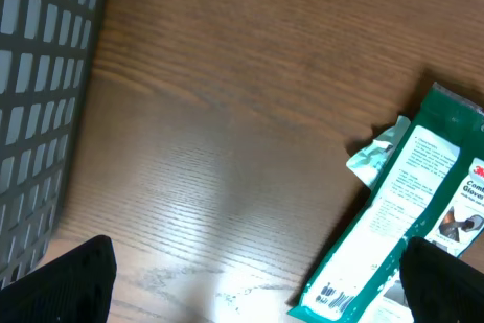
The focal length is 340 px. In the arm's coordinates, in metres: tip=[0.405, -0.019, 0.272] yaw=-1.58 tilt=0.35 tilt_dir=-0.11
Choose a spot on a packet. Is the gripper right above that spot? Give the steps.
Packet: at (460, 164)
Going straight down, the gripper lands at: (244, 137)
Error right in the picture ≈ 0.216 m
Error up in the picture ≈ -0.021 m
Picture right, in the arm's axes = (cos(yaw), sin(yaw)) = (cos(-1.58), sin(-1.58)) = (-0.009, -1.000)
Picture up, in the arm's axes = (-sin(yaw), cos(yaw)) = (1.000, -0.009)
Move = error right * picture right + error up * picture up = 0.216 * (-0.009, -1.000) + (-0.021) * (1.000, -0.009) = (-0.023, -0.216) m
Target = tip + move = (0.405, -0.019) + (-0.023, -0.216) = (0.382, -0.235) m
Length of the move = sqrt((-0.023)^2 + (-0.216)^2) = 0.217 m
Lined up (within 0.02 m)? 0.217 >= 0.02, so no
